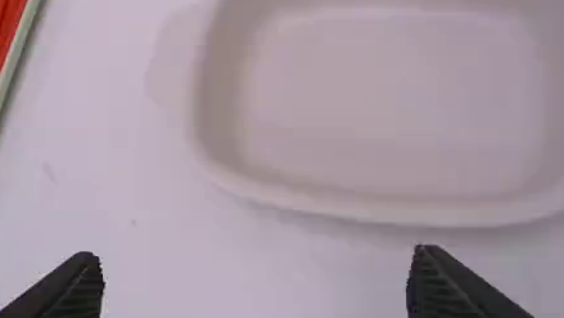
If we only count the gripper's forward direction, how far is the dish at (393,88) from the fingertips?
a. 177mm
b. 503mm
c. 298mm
a

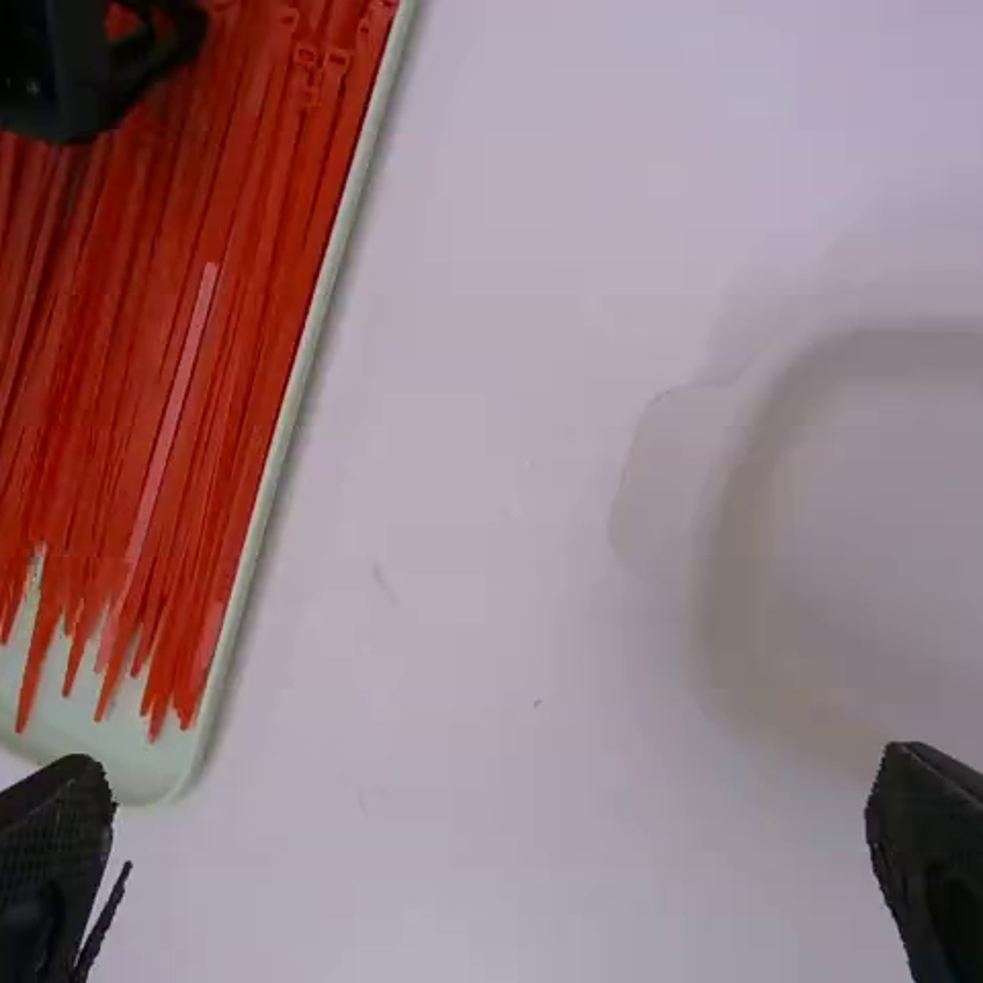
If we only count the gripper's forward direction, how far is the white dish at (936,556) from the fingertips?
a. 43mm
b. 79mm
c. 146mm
c

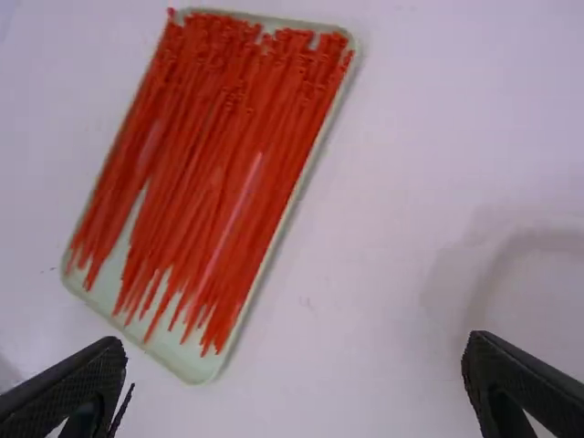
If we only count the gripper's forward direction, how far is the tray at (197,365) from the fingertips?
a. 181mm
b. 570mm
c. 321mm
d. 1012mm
a

